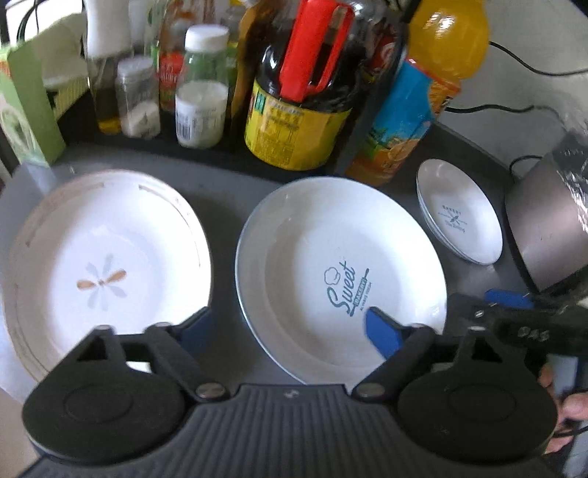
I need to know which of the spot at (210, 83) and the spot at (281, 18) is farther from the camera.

the spot at (210, 83)

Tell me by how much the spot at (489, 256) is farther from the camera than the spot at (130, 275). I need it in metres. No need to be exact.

0.11 metres

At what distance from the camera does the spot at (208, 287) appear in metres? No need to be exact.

0.19 metres

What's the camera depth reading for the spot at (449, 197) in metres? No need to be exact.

0.37 metres

